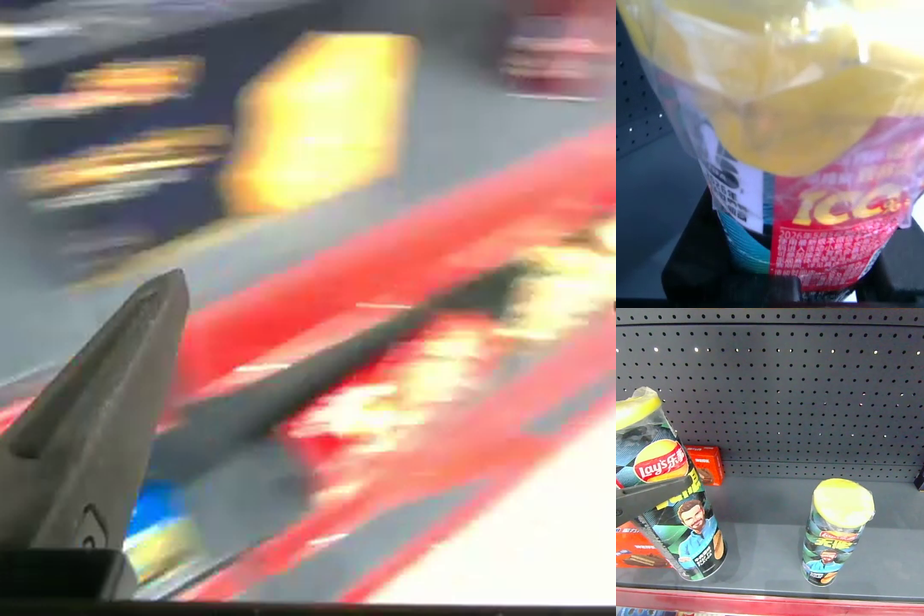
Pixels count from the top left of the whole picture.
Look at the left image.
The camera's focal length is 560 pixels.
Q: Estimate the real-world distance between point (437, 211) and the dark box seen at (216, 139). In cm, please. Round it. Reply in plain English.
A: Best guess: 12cm.
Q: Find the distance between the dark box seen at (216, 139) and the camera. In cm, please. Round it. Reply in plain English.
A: Its depth is about 23cm.
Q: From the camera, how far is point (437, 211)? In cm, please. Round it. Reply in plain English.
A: Roughly 28cm.
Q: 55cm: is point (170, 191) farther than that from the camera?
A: no
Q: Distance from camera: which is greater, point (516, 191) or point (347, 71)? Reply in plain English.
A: point (516, 191)
